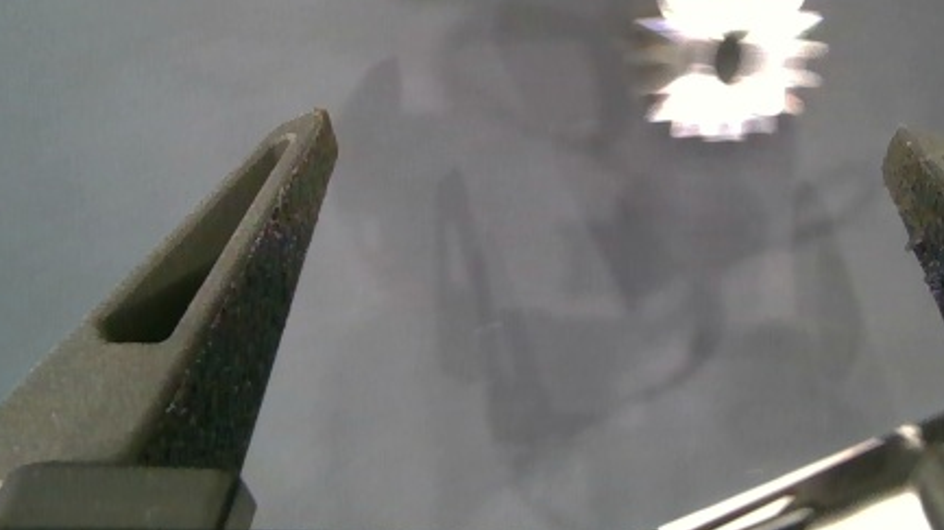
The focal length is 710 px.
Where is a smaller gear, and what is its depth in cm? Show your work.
Pixel: (722, 53)
Opposite edges: (633, 57), (812, 57)
Apparent size = 812 - 633 = 179 px
Real size ≈ 5.1 cm
Depth = focal length × real size / apparent size = 710 × 5.1 / 179 = 20.2 cm
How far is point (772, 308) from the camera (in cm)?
23.0
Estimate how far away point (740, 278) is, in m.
0.23
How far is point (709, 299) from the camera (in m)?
0.23
